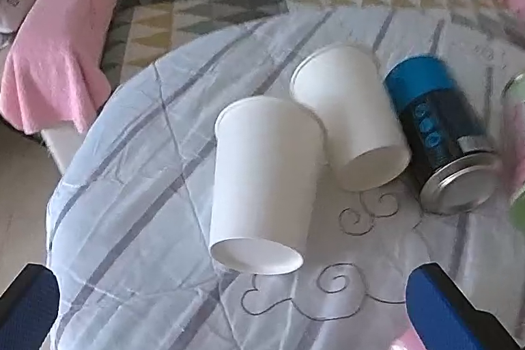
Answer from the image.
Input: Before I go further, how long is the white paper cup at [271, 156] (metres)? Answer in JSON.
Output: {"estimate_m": 0.103}
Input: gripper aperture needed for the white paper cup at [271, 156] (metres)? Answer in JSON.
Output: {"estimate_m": 0.058}
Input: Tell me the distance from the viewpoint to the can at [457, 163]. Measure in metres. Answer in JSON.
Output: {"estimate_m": 0.236}
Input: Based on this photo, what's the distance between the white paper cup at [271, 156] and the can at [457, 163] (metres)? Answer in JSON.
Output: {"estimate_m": 0.119}
